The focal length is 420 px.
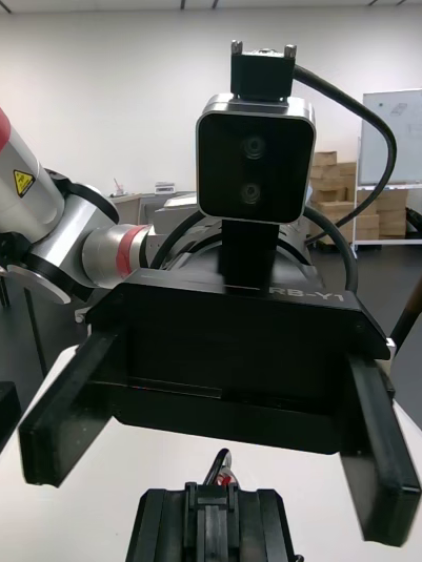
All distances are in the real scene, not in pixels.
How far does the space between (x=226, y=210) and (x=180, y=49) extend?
4997 millimetres

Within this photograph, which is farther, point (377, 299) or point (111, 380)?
point (377, 299)

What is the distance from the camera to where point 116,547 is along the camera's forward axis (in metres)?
0.501

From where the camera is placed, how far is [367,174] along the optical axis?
4439 mm

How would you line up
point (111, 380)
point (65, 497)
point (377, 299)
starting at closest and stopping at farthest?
1. point (111, 380)
2. point (65, 497)
3. point (377, 299)

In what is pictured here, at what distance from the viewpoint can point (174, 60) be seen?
14.896 ft

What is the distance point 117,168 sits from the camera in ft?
15.735

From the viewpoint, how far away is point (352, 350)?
15.8 centimetres

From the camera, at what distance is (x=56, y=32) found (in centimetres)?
436.6

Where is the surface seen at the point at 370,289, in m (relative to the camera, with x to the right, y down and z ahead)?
(1.469, 0.079, 3.774)

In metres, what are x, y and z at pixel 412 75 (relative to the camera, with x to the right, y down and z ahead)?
(2.306, -2.365, 4.789)

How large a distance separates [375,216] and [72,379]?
207.39 inches

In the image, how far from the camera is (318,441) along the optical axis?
0.165m

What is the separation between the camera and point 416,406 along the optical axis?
6.690ft

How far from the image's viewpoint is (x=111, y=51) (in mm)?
4460

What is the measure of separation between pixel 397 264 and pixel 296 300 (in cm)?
474.7

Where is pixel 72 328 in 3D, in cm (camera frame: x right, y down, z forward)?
(-106.4, 36.6, 316.9)

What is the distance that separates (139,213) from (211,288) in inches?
120.22

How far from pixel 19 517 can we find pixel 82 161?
183.07 inches

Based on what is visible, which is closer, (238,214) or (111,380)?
(111,380)

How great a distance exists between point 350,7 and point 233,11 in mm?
1294

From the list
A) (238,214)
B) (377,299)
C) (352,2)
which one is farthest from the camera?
(352,2)

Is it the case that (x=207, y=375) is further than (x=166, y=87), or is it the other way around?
(x=166, y=87)
